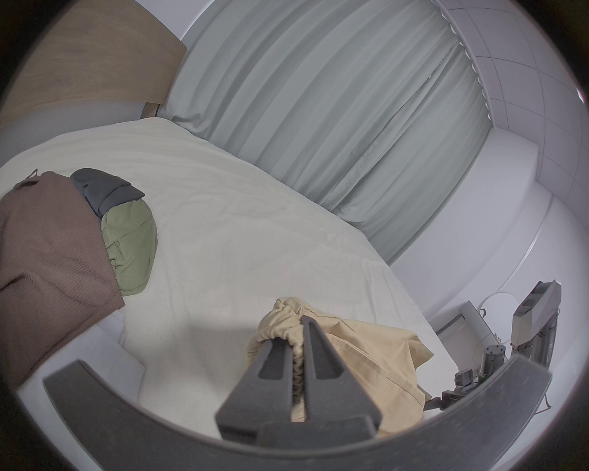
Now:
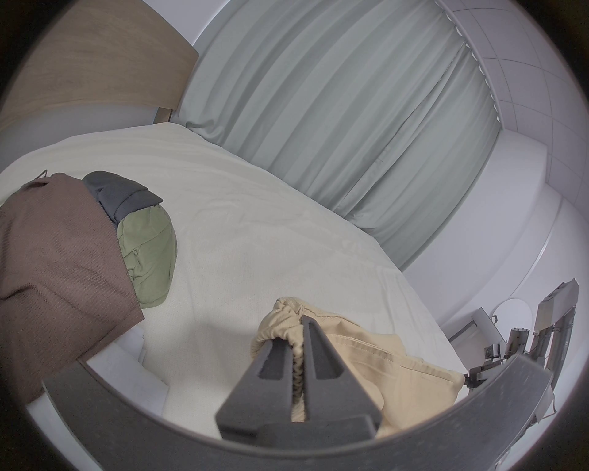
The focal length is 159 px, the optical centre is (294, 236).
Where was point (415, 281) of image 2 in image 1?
[403, 274]
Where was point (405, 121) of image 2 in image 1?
[393, 116]
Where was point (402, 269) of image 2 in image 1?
[389, 263]
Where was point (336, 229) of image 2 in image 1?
[321, 223]
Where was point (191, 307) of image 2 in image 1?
[169, 294]
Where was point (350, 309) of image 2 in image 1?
[330, 300]
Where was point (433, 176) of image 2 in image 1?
[421, 171]
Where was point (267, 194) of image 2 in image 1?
[251, 188]
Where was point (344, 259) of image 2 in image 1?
[328, 252]
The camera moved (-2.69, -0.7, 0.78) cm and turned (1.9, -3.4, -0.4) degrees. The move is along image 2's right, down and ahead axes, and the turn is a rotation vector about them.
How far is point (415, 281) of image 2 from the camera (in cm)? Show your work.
Same point in image 1: (403, 274)
Lens distortion: too large to triangulate
Depth by eye ~ 163.3 cm
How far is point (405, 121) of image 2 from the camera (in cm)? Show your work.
Same point in image 1: (393, 116)
Lens distortion: too large to triangulate
Depth by eye ~ 90.4 cm
